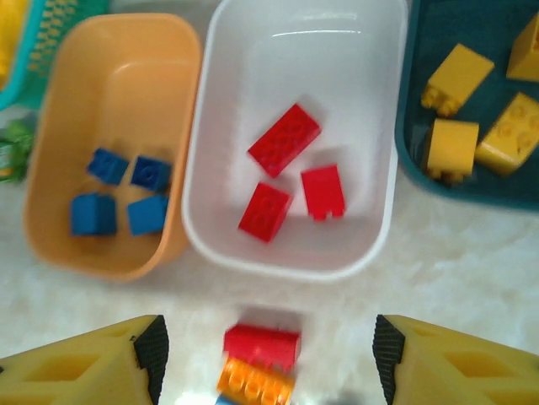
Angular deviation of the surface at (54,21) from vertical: 14 degrees
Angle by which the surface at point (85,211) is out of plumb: 89 degrees
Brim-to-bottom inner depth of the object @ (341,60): 6.3 cm
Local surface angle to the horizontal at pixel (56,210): 74 degrees
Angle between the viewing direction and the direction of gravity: 16 degrees
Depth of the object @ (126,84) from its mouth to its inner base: 6.4 cm
